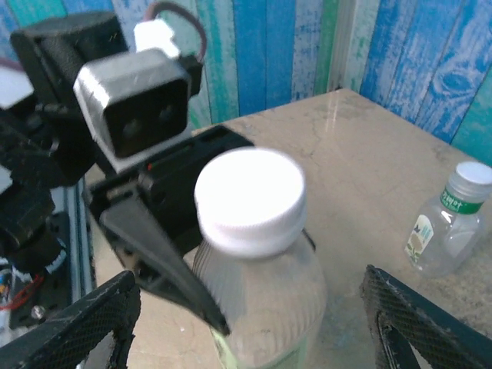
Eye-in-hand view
Query: In the picture, would the label be moved right or left to get to the white cap @ <250, 190>?
[1] left [2] right
Result: 1
Query: For grasp planning: is the width of the white cap @ <250, 190> less than 20 millimeters?
[1] No [2] Yes
Result: 1
Query: Along the camera's depth axis, is the white cap @ <250, 190> farther or closer than the label?
[1] farther [2] closer
Result: 2
